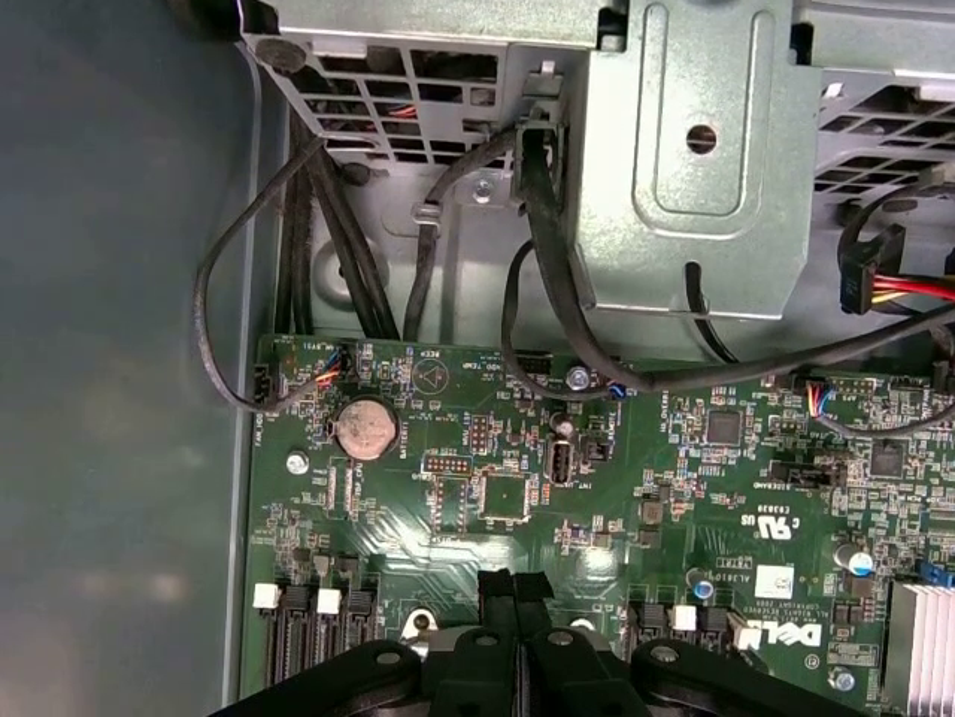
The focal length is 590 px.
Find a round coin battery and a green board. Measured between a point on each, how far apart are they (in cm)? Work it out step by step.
Round coin battery: at (366, 427), depth ~ 19.7 cm
Green board: at (493, 433), depth ~ 20.4 cm
Offset across the image ~ 4.3 cm
Depth offset = 20.4 - 19.7 = 0.7 cm
Total distance = sqrt(offset across the image**2 + depth offset**2) = sqrt(4.3**2 + 0.7**2) = 4.4 cm
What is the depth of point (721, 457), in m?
0.204
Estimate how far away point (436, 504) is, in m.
0.204
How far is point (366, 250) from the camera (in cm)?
21.0
